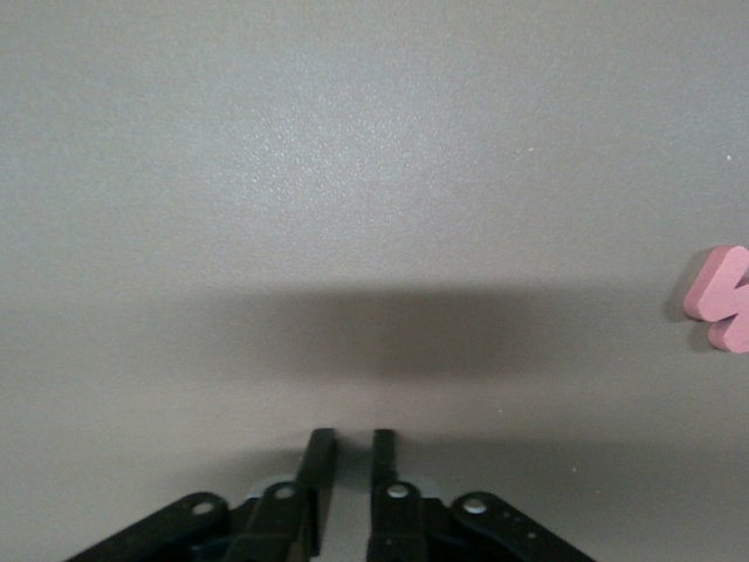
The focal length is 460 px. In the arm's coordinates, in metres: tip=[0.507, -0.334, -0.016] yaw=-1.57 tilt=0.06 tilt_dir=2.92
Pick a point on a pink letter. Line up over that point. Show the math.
Pink letter: at (720, 300)
Spot straight below the gripper: (349, 457)
Error right in the image ≈ 0.119 m
Error up in the image ≈ 0.058 m
Image right, in the arm's axes = (cos(yaw), sin(yaw)) = (cos(-1.57), sin(-1.57)) = (0.001, -1.000)
Image up, in the arm's axes = (-sin(yaw), cos(yaw)) = (1.000, 0.001)
Move = error right × image right + error up × image up = 0.119 × (0.001, -1.000) + 0.058 × (1.000, 0.001) = (0.058, -0.119) m
Target = tip + move = (0.507, -0.334) + (0.058, -0.119) = (0.565, -0.453) m
Distance to move = √(0.058² + (-0.119)²) = 0.132 m
Lined up before the move (within 0.02 m)? 0.132 ≥ 0.02, so no
